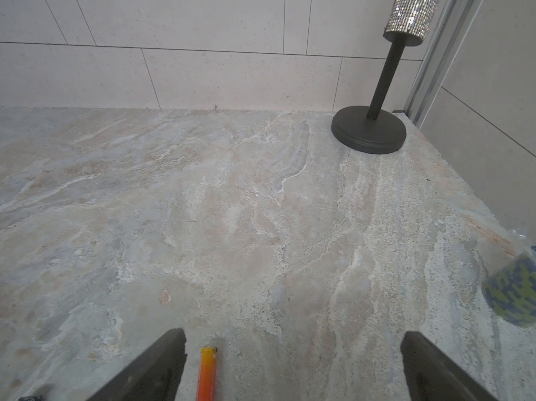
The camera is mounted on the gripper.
(1) Looking down the gripper's axis, how far ahead of the tips is the slim orange battery?
Solution: Roughly 3.2 cm.
(2) Left or right: where is the slim orange battery relative to the jaws?
Solution: Hmm, left.
(3) Using the camera on my hand, how far up or down is the slim orange battery from where I point?
Solution: 5.7 cm down.
